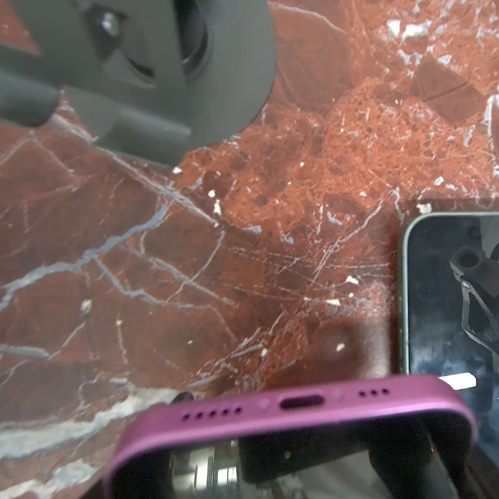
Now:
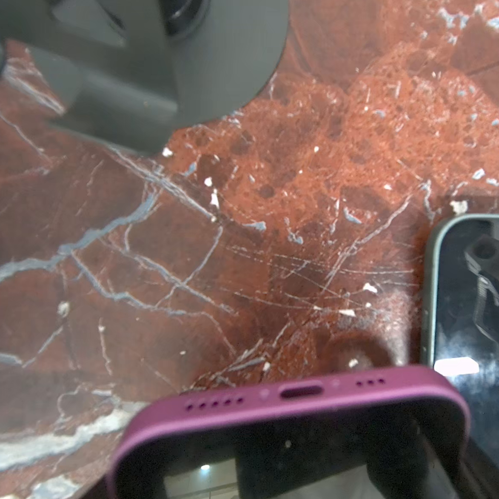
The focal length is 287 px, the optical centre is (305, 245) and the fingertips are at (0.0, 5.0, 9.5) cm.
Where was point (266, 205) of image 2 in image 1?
[261, 212]
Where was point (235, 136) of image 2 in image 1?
[233, 155]
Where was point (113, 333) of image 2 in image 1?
[129, 326]
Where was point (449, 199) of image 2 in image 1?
[415, 203]
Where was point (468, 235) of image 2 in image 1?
[430, 231]
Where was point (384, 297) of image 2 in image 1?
[365, 287]
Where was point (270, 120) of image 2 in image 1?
[262, 142]
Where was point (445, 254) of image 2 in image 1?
[412, 247]
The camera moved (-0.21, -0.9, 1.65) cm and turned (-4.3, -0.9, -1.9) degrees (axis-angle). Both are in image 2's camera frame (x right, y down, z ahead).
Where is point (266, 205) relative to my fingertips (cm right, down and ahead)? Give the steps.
Match in image 1: (261, 212)
Lens distortion: small
With the camera's turn undone = (261, 212) rotated by (4.3, 0.9, 1.9) degrees = (267, 189)
Disparity in y = 189 - 205 = -16 px
Pixels from centre = 189 - 245 = -56 px
Depth = (focal length * move down - pixels from centre * move ahead) / disparity = (287 * (-0.9) - (-56) * 1.65) / (-16) = (-258.3 - (-92.4)) / (-16) = -165.9 / (-16) = 10.4 cm
Right of the camera = (x - centre x) * depth / focal length = (266 - 305) * 10.4 / 287 = -1.4 cm
Down from the camera = (y - centre y) * depth / focal length = (205 - 245) * 10.4 / 287 = -1.4 cm
Offset = (right, down, depth) - fingertips = (-1.4, -1.4, 10.4) - (0.0, 5.0, 9.5) = (-1.4, -6.4, 0.9) cm
Is that point where the fingertips would close? no
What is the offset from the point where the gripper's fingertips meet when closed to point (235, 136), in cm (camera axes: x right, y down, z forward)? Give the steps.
Match in image 1: (233, 155)
Lens distortion: small
With the camera's turn undone = (233, 155) rotated by (4.3, 0.9, 1.9) degrees = (239, 129)
Disparity in y = 129 - 136 = -7 px, too small to triangulate
Depth: about 9.4 cm
Right of the camera: about -2.3 cm
Down from the camera: about -3.4 cm
Offset = (right, down, depth) - fingertips = (-2.3, -3.4, 9.4) - (0.0, 5.0, 9.5) = (-2.3, -8.4, -0.1) cm
Is that point where the fingertips would close? no
